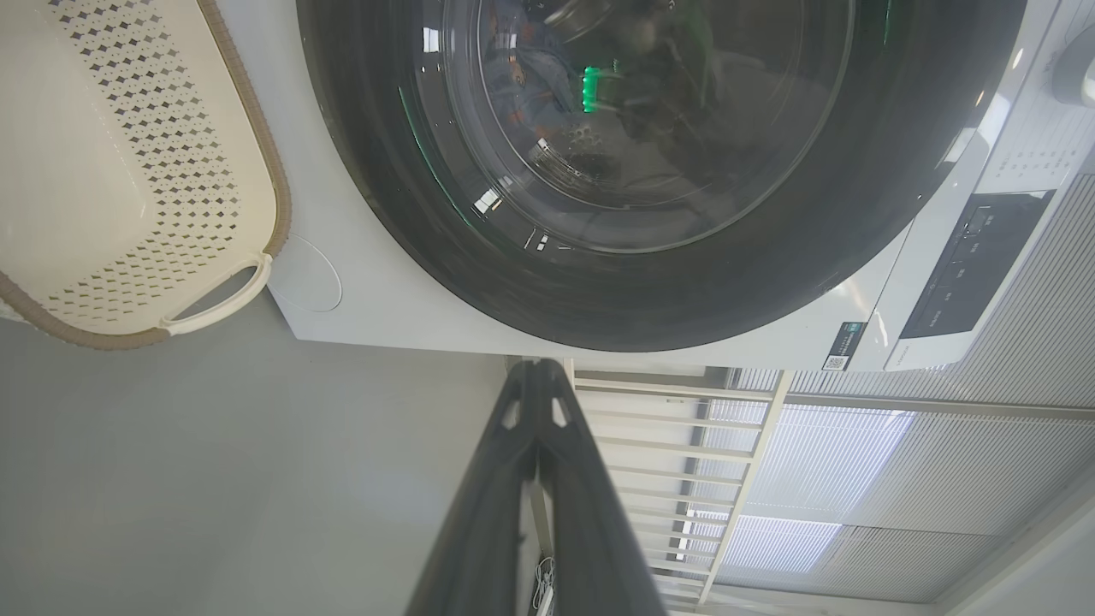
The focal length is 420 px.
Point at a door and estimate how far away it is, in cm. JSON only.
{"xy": [683, 290], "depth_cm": 36.6}
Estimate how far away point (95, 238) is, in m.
0.348
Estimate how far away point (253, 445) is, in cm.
51.3
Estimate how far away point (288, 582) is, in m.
0.562
